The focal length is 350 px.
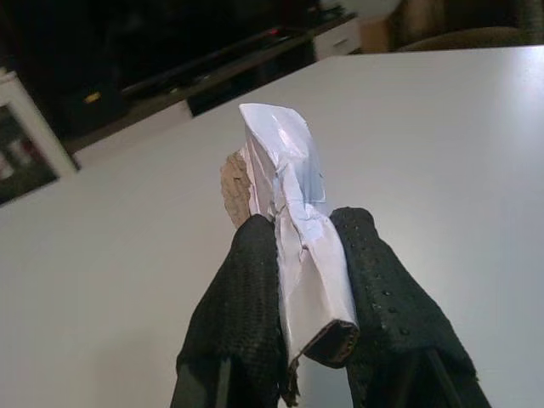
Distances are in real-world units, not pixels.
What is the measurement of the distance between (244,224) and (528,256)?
18.4 centimetres

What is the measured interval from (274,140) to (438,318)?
2.83 inches

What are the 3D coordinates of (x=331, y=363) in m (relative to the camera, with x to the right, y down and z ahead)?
(0.011, 0.031, 0.066)

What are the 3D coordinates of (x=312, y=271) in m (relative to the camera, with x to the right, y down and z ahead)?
(0.007, 0.013, 0.066)

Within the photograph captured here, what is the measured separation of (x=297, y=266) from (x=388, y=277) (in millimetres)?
17

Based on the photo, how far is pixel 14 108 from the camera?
3.443 feet

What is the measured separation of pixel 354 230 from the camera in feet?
0.251

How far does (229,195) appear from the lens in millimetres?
133

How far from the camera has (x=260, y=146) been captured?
11.2 centimetres

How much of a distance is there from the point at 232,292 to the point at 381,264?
0.029m

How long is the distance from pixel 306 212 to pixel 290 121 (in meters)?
0.051

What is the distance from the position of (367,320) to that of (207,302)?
0.094ft

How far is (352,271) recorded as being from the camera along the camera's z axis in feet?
0.218

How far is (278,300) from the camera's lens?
6.7 centimetres

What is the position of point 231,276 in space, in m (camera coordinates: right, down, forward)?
(-0.008, 0.014, 0.066)

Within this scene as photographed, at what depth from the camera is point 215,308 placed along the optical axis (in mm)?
62

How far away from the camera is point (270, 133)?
4.55 inches

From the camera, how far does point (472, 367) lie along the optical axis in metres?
0.059
